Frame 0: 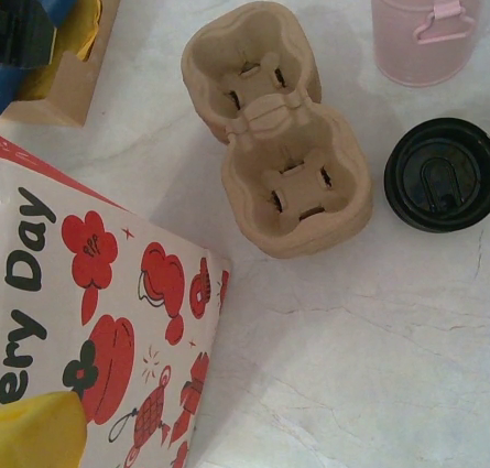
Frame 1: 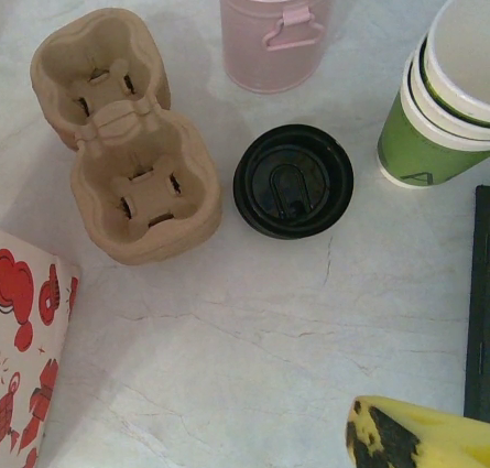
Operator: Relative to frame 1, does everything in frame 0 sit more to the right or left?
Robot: right
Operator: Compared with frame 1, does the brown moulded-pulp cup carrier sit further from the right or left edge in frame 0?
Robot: left
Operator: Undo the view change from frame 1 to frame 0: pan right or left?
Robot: right
